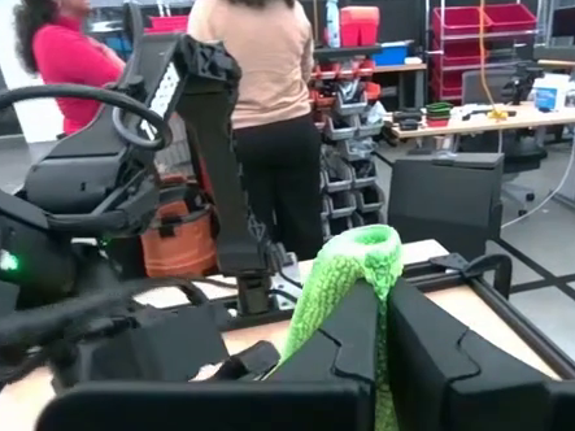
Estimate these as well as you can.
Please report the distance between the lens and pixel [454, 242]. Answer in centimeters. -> 203.6 centimeters
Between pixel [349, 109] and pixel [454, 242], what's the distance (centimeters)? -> 90.8 centimeters
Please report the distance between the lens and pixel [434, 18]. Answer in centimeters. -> 451.6 centimeters
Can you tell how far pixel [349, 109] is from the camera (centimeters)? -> 229.1 centimeters
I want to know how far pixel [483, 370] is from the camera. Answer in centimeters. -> 5.7 centimeters
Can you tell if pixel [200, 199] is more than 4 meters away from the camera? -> no
